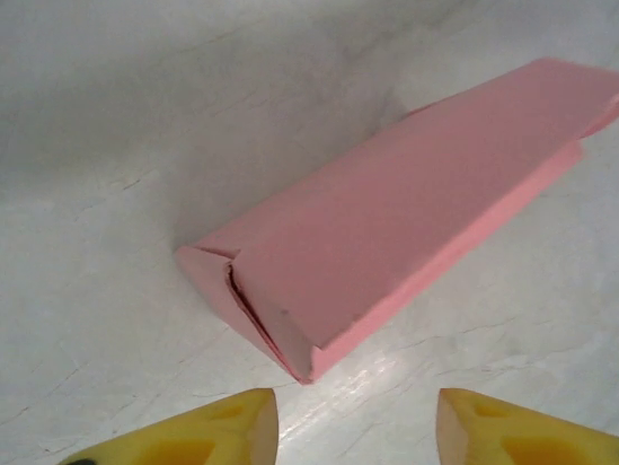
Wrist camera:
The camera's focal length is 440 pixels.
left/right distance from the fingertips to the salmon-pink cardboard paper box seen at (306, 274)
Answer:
Left by 1.2 centimetres.
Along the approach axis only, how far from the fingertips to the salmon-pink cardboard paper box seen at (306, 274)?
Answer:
2.8 centimetres.
